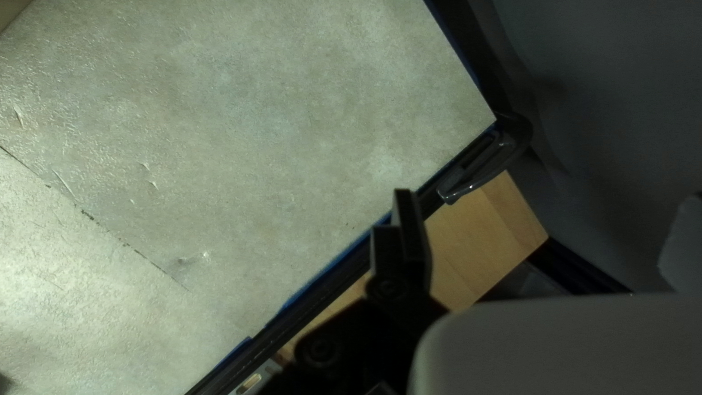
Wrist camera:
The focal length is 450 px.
Question: What distance separates the spot at (583, 168) from the camera? I need it in meters. Tell me briefly.
Answer: 0.504 m from the camera.

Question: What distance separates the spot at (71, 96) from the camera? I need it in meters. Tell me briefly.
Answer: 0.316 m from the camera.

Question: What distance separates the spot at (491, 290) from the camera? I need it in meters. Tell me briefly.
Answer: 0.517 m from the camera.

Question: What distance separates the spot at (221, 299) from the camera? I need it in meters. Tell me briefly.
Answer: 0.407 m from the camera.

Question: What distance separates the spot at (201, 213) from the camera? I need it in meters. Tell me briefly.
Answer: 0.373 m from the camera.

Question: What distance separates the spot at (80, 369) from the camera? I need it in meters. Tell me briefly.
Answer: 0.391 m from the camera.

